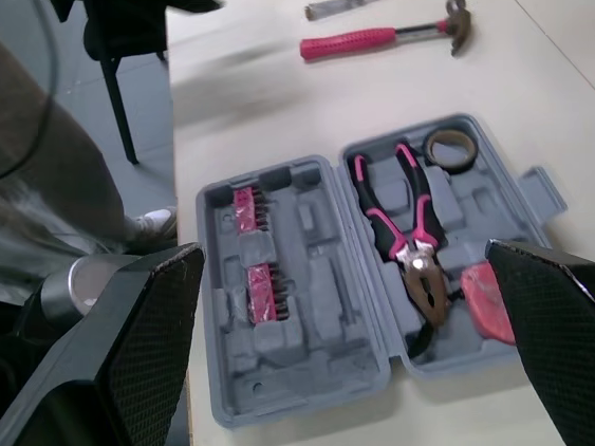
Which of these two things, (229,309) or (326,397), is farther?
(229,309)

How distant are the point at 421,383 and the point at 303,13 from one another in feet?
1.42

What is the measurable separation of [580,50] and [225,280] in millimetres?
390

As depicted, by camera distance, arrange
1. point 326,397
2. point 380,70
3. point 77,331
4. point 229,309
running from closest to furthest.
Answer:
point 77,331
point 326,397
point 229,309
point 380,70

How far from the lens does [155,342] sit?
7.1 cm

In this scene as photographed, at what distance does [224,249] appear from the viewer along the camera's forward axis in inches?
13.76

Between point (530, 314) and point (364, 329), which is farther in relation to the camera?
point (364, 329)

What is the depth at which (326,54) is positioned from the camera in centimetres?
44.7

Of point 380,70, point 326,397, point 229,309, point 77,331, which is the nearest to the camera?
point 77,331

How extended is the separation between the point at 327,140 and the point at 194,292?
0.32 m

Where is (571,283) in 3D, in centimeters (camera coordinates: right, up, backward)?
(4.7, -1.0, -6.8)

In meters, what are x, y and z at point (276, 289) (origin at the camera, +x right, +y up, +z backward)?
(-0.016, -0.049, -0.312)

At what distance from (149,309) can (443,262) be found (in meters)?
0.26

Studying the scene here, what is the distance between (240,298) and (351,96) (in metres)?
0.23

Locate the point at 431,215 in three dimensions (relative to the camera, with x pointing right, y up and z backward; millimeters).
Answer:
(101, 6, -310)

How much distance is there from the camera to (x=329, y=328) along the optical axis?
0.953 feet

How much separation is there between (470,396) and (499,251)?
0.667 feet

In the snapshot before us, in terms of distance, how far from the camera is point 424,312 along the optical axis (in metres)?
0.28

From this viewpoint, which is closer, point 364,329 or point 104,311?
point 104,311

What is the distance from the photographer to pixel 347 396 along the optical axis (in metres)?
0.26

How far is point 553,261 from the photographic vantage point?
0.07 meters

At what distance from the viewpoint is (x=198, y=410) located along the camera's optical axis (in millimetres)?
291

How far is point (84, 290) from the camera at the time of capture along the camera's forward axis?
0.41m
